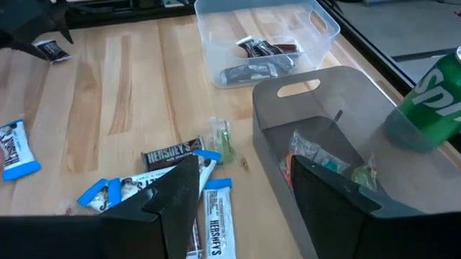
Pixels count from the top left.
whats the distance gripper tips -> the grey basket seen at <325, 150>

My estimate: 0.218 metres.

